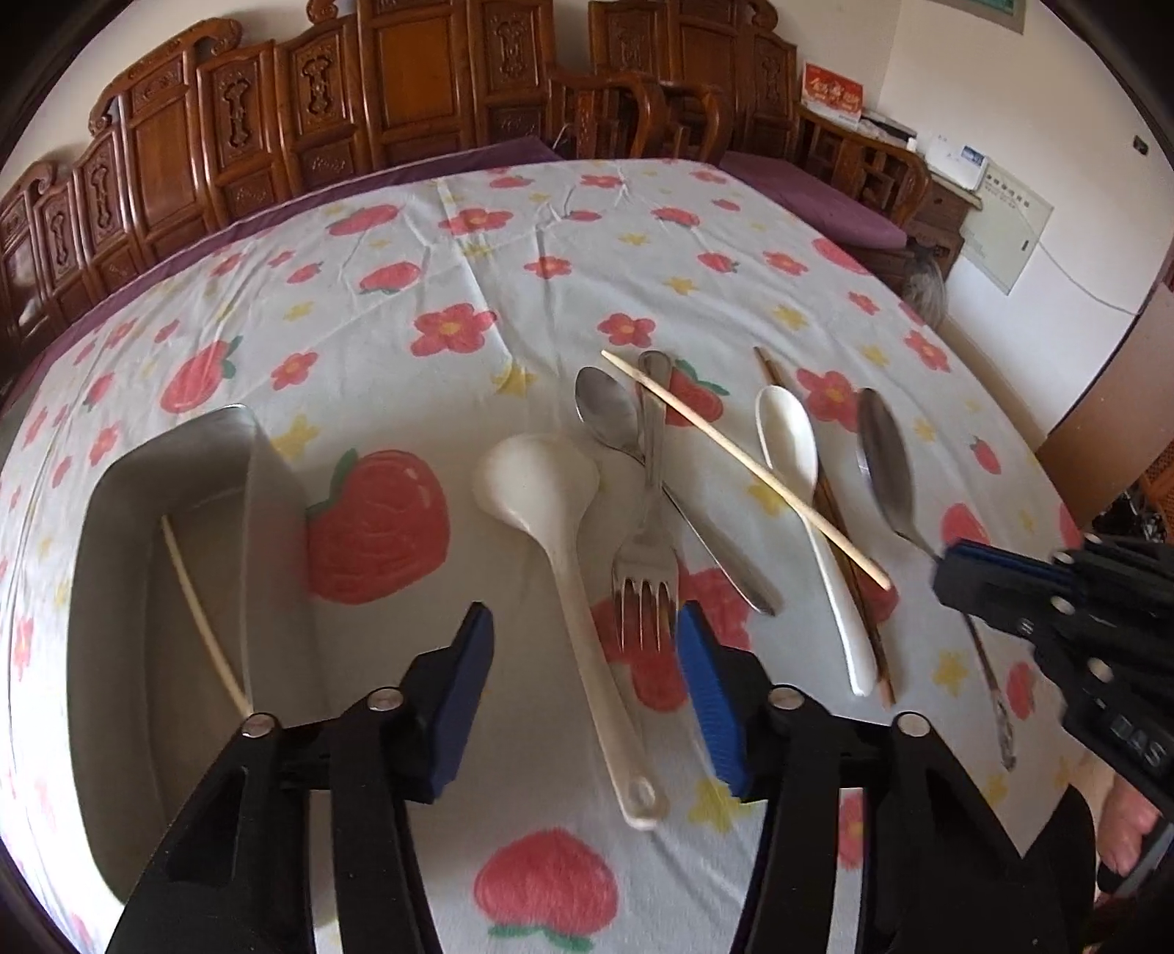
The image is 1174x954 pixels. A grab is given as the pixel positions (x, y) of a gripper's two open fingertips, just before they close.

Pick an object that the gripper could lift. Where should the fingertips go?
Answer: [[442, 527], [637, 483]]

